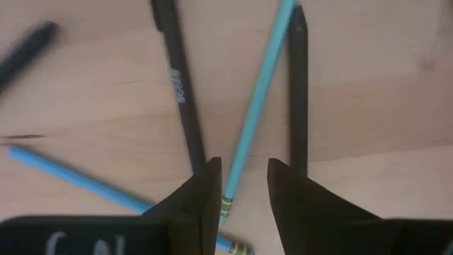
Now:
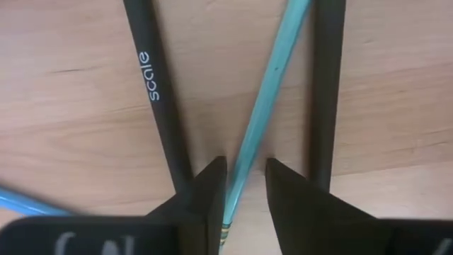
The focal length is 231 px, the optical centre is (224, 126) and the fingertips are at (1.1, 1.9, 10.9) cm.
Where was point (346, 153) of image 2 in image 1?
[318, 144]
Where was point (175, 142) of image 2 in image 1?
[193, 133]
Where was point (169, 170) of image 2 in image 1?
[189, 156]
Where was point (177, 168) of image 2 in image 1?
[194, 155]
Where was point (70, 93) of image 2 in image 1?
[124, 97]
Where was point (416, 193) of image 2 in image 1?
[376, 177]
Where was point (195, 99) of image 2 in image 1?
[207, 102]
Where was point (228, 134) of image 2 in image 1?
[230, 128]
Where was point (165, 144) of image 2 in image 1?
[186, 135]
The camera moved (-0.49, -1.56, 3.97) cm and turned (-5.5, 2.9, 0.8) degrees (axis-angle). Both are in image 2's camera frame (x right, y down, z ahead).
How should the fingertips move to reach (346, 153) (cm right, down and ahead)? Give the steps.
Same point in image 1: (318, 144)
Lens distortion: small
With the camera's turn undone = (318, 144) rotated by (5.5, -2.9, -0.8) degrees = (304, 120)
Disparity in x = 304 - 346 = -42 px
Pixels from centre = 304 - 224 = 80 px
Depth = (focal length * move right - pixels from centre * move ahead) / disparity = (231 * (-0.49) - 80 * 3.97) / (-42) = (-113.19 - 317.6) / (-42) = -430.79 / (-42) = 10.3 cm
Right of the camera = (x - centre x) * depth / focal length = (346 - 224) * 10.3 / 231 = 5.4 cm
Down from the camera = (y - centre y) * depth / focal length = (153 - 126) * 10.3 / 231 = 1.2 cm
From the fingertips = (right, down, depth) - fingertips = (5.4, 1.2, 10.3) - (1.1, 1.9, 10.9) = (4.3, -0.7, -0.6) cm
Between the fingers? maybe
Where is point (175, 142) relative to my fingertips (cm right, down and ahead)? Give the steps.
Same point in image 1: (193, 133)
Lens distortion: small
With the camera's turn undone = (193, 133) rotated by (5.5, -2.9, -0.8) degrees = (181, 111)
Disparity in y = 111 - 142 = -31 px
Pixels from centre = 111 - 126 = -15 px
Depth = (focal length * move down - pixels from centre * move ahead) / disparity = (231 * (-1.56) - (-15) * 3.97) / (-31) = (-360.36 - (-59.55)) / (-31) = -300.81 / (-31) = 9.7 cm
Right of the camera = (x - centre x) * depth / focal length = (175 - 224) * 9.7 / 231 = -2.1 cm
Down from the camera = (y - centre y) * depth / focal length = (142 - 126) * 9.7 / 231 = 0.7 cm
From the fingertips = (right, down, depth) - fingertips = (-2.1, 0.7, 9.7) - (1.1, 1.9, 10.9) = (-3.2, -1.2, -1.2) cm
Between the fingers? maybe
